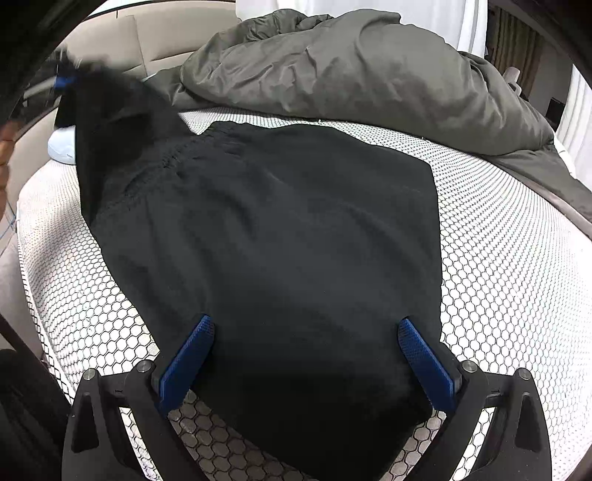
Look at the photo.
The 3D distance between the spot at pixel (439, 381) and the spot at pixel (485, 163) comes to fifty-one centimetres.
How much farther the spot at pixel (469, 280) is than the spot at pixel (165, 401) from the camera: eleven centimetres.
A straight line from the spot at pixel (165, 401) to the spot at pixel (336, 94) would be fifty centimetres long.
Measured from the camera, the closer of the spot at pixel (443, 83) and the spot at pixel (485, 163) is the spot at pixel (443, 83).
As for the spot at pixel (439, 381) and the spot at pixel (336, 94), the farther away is the spot at pixel (336, 94).
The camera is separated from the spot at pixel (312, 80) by thirty-seven centimetres.
